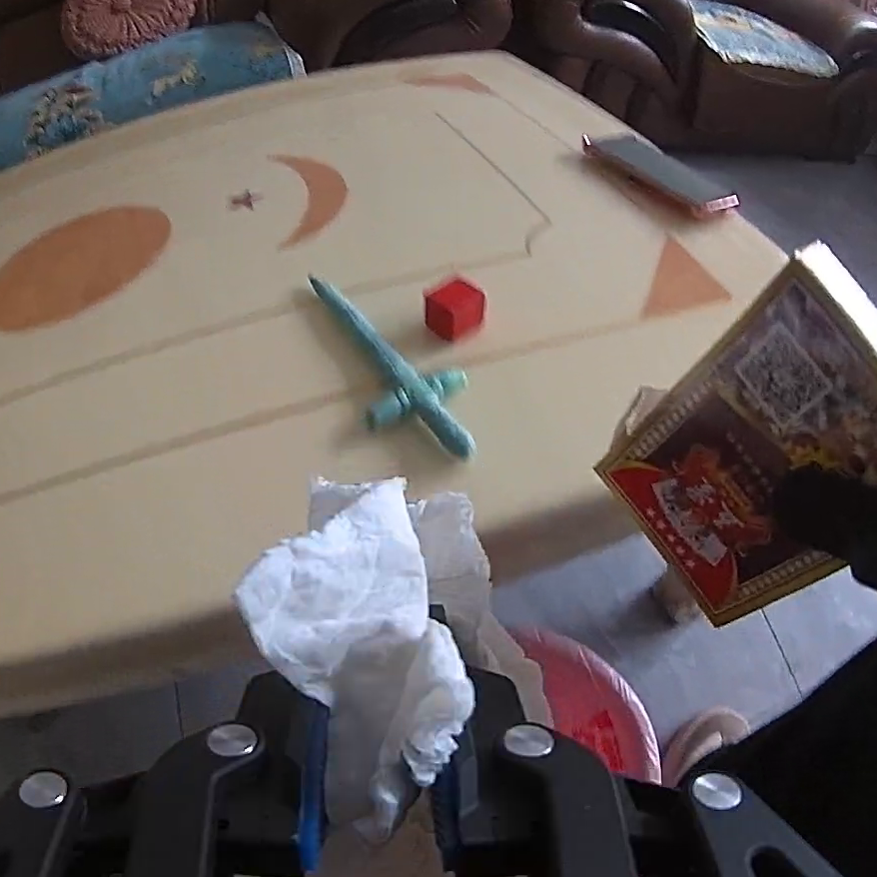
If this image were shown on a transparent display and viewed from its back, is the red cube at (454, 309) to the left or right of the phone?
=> Right.
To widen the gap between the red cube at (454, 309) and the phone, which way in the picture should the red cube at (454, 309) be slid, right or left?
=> Left.
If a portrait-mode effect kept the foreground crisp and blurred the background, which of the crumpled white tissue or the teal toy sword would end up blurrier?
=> The teal toy sword.
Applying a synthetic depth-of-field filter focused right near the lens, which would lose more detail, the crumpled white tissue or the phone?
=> The phone.
